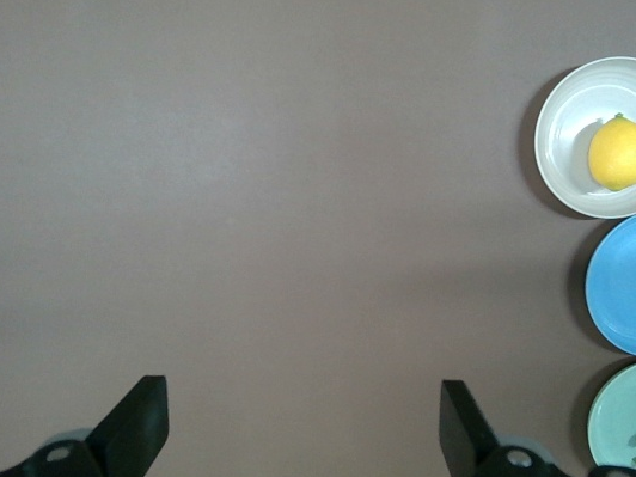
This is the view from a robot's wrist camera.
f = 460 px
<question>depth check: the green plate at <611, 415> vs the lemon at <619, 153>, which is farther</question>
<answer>green plate</answer>
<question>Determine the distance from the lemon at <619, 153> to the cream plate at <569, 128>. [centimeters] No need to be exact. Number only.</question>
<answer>7</answer>
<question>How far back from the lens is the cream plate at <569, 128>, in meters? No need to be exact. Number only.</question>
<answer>0.57</answer>
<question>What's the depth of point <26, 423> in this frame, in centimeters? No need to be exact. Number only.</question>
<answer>66</answer>
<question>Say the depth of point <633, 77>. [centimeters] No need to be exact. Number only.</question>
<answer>55</answer>
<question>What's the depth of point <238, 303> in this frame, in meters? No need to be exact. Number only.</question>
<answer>0.63</answer>
